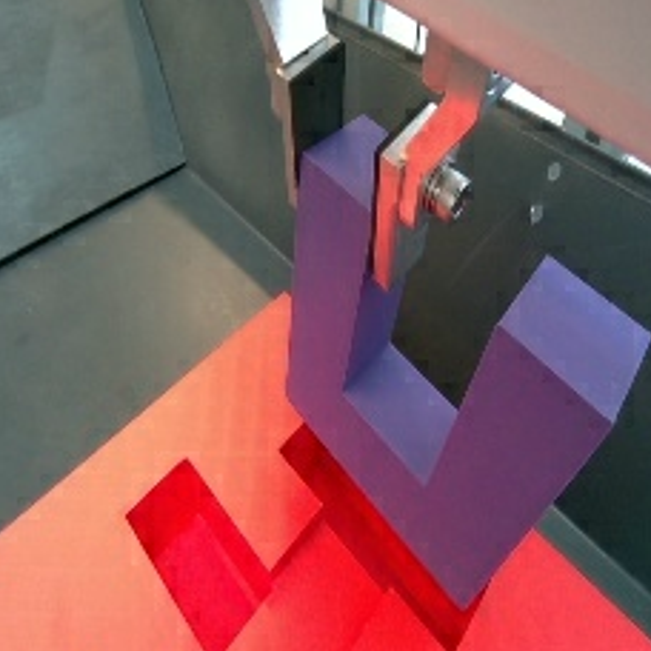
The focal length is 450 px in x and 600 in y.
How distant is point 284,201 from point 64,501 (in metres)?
0.235

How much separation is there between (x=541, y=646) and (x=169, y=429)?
0.185m

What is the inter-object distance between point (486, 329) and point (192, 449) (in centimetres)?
18.5

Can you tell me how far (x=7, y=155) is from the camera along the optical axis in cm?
36.7

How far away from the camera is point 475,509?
0.466 feet

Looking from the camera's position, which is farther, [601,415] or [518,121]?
[518,121]

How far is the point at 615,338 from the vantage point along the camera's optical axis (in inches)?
4.37

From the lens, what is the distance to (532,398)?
4.33 inches

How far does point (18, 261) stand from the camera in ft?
1.197

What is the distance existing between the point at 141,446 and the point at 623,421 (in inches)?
10.13

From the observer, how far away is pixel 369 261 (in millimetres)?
138

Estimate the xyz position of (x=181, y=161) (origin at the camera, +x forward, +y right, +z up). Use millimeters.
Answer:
(448, -145, 125)

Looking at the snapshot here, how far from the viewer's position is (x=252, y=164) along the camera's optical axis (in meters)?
0.388

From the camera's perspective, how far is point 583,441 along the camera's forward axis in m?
0.104

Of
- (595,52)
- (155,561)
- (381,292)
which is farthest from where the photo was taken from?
(155,561)

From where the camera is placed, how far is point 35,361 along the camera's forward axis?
0.313 meters

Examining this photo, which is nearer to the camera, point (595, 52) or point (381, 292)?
point (595, 52)

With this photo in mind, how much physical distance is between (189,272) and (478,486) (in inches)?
11.44

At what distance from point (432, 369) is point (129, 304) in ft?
0.765

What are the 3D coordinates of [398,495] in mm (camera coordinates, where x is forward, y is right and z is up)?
(172, 28, -49)

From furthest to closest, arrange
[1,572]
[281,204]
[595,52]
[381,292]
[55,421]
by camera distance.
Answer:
[281,204]
[55,421]
[1,572]
[381,292]
[595,52]

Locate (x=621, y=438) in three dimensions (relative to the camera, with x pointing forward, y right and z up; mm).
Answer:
(245, 165, -47)

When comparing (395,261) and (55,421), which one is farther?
(55,421)
